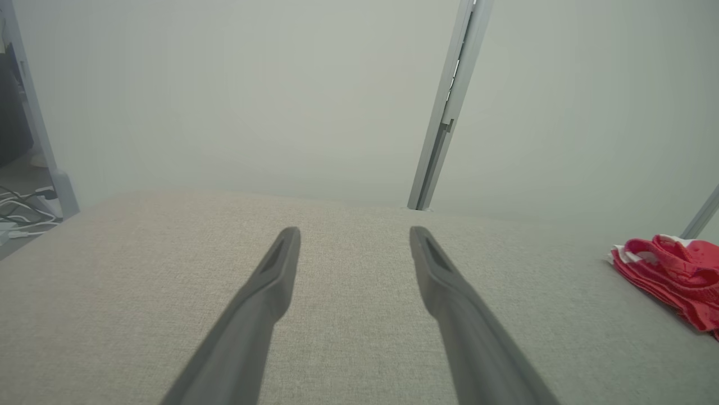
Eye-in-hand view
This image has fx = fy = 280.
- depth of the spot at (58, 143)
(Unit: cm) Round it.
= 66
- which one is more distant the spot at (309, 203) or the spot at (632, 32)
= spot at (632, 32)
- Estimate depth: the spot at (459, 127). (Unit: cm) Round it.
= 72
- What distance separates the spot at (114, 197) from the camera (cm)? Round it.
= 40
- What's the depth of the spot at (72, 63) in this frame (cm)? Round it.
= 59
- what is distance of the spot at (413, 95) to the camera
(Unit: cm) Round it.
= 66
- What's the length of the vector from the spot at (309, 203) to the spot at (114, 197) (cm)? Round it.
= 29
